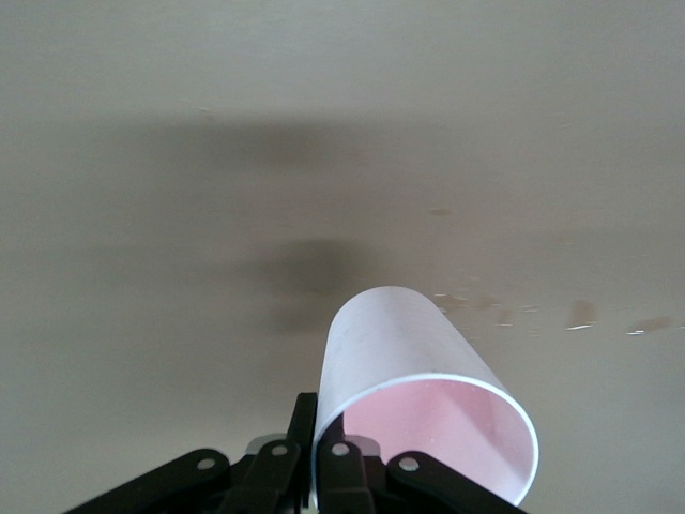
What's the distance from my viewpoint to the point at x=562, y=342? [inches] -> 15.7
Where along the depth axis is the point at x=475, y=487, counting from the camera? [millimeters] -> 99
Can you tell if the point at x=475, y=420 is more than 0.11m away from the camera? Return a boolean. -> True
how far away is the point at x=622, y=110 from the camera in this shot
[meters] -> 0.303
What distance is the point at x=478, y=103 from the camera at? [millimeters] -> 288
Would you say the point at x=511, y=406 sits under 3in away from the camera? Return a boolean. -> False
